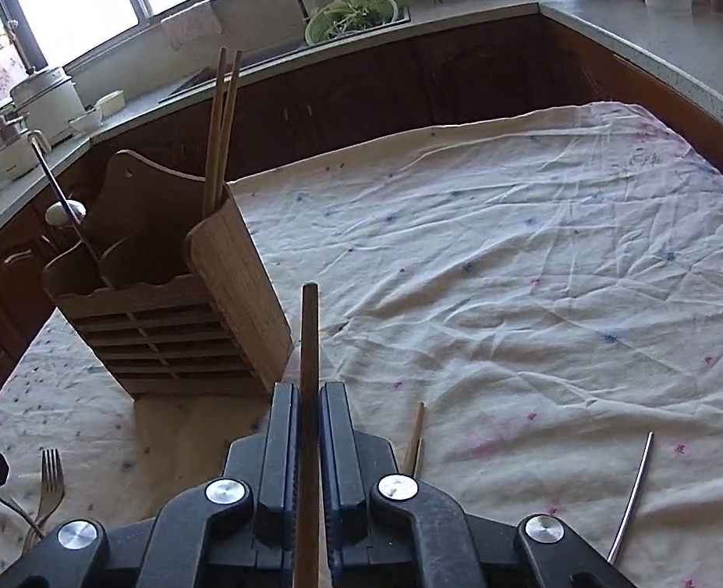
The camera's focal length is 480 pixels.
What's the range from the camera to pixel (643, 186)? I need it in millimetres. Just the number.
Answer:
396
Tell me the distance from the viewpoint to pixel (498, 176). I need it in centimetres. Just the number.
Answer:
48.4
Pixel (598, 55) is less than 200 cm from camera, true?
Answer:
Yes
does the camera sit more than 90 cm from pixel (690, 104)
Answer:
No
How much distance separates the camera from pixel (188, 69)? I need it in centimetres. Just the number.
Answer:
169.0
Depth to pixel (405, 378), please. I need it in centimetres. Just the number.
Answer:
32.0
